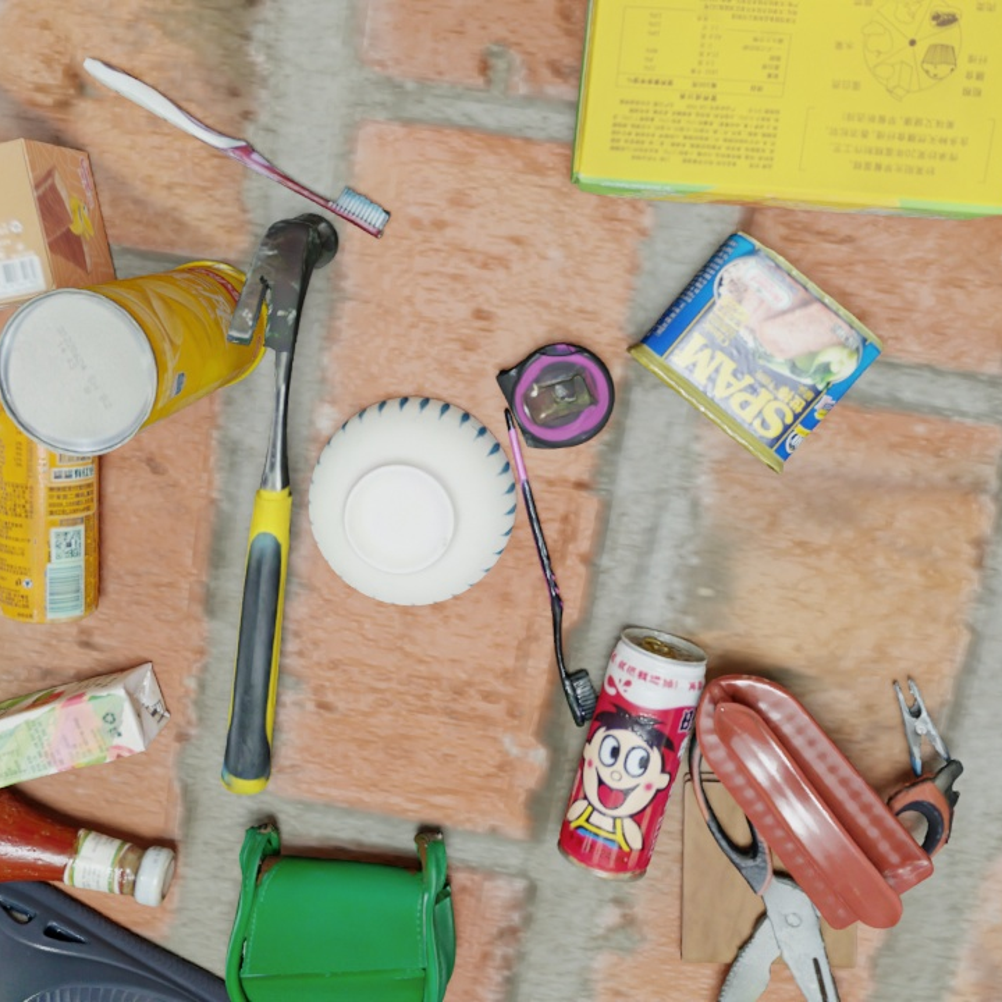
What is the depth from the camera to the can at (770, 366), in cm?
66.3
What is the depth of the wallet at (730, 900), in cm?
73.8
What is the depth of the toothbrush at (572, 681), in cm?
72.0
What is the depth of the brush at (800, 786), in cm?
66.5
